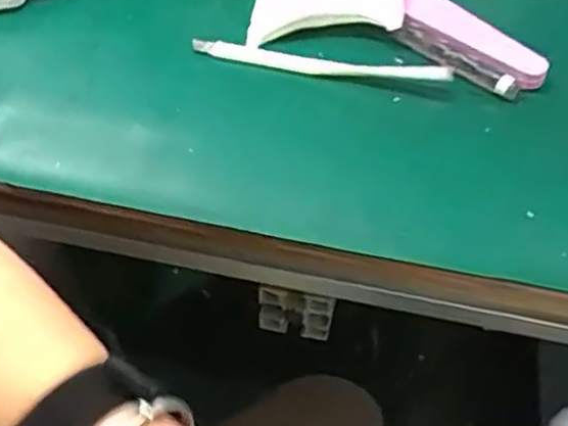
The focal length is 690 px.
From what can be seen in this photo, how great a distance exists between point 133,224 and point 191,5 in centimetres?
16.3

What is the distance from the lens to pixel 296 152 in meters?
0.431

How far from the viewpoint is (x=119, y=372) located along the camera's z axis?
238mm

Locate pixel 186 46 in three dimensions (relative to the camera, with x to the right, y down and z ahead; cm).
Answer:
(-5.9, -10.0, 41.4)

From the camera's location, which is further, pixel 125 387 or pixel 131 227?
pixel 131 227

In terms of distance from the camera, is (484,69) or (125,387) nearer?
(125,387)

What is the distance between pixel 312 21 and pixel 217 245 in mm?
155

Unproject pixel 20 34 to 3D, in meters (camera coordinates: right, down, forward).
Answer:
(-0.172, -0.117, 0.440)

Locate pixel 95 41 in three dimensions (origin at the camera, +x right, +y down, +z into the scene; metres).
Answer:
(-0.121, -0.110, 0.434)

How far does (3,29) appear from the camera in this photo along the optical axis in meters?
0.441

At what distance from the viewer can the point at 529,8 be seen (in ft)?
1.572

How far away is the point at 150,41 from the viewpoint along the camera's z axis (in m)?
0.426

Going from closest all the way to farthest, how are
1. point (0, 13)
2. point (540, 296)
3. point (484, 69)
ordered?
1. point (540, 296)
2. point (484, 69)
3. point (0, 13)

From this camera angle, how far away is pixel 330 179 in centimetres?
44.3

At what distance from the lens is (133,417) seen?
23.2 cm

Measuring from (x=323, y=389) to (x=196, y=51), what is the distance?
11.51 inches

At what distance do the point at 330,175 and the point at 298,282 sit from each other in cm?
10.2

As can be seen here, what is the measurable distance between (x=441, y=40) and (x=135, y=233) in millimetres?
199

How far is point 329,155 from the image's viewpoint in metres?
0.430

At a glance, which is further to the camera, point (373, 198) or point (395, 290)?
point (373, 198)

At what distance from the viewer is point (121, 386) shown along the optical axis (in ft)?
0.775

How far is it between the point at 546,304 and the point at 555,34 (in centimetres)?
25.1

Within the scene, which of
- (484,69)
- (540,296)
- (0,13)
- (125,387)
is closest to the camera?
(125,387)
